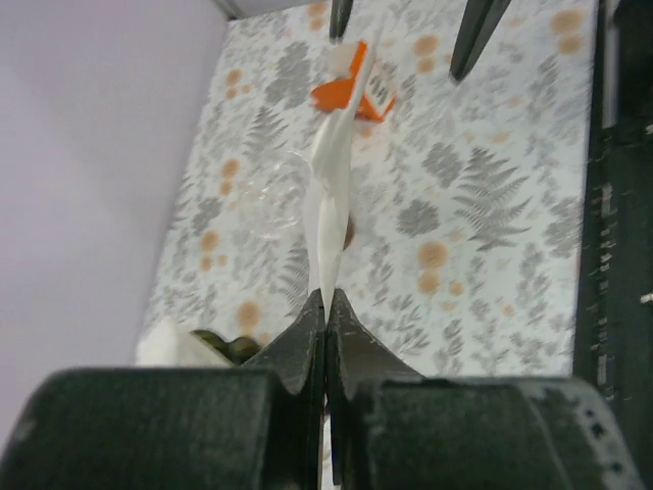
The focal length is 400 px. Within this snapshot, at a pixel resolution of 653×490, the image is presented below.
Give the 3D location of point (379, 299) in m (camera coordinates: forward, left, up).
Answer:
(0.578, -0.067, -0.077)

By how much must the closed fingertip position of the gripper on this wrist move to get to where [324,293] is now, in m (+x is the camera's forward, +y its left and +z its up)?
(-0.015, 0.001, 0.004)

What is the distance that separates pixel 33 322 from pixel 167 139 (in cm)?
40.2

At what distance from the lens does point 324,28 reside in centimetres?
76.5

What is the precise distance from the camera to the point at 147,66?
2.450 ft

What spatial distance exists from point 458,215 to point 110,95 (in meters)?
0.616

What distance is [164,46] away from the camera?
2.547 ft

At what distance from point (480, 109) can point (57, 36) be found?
65.2cm

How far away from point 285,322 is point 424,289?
22.6 centimetres

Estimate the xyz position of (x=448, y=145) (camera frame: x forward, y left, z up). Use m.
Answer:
(0.595, -0.173, 0.150)

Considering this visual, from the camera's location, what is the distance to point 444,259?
1.815 feet

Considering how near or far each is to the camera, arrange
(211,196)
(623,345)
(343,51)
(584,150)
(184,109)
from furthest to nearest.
(184,109), (211,196), (343,51), (584,150), (623,345)

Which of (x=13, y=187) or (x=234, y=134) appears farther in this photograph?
(x=234, y=134)

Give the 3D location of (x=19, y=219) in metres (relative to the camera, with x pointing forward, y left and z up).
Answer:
(0.576, 0.456, 0.038)

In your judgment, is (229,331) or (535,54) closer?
(535,54)

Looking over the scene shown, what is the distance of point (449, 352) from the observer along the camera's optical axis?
519 millimetres

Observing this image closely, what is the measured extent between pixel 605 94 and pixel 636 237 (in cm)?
19.8

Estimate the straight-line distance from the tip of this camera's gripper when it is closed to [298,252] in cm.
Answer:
51.0

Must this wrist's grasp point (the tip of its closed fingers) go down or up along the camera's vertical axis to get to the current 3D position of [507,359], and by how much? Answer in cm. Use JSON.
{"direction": "down", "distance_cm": 12.0}

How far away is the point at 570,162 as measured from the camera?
517 mm

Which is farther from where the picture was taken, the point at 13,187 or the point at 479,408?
the point at 13,187

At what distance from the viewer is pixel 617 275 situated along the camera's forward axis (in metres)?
0.461

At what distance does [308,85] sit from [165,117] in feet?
0.965

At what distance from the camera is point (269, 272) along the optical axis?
26.38 inches

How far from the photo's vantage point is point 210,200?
0.771m

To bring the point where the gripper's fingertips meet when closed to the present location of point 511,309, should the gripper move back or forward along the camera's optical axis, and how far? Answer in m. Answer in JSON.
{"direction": "forward", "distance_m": 0.353}

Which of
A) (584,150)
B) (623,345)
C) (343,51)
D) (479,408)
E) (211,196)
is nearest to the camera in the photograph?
(479,408)
